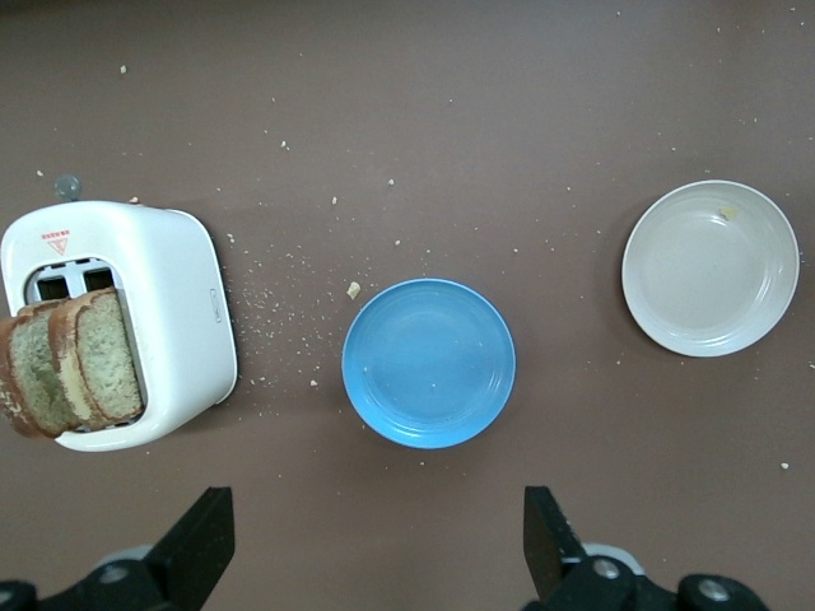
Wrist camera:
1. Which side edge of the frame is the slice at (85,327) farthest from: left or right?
right
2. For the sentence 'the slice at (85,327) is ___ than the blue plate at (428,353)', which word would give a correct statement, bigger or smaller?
smaller
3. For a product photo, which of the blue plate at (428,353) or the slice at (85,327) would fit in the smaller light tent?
the slice
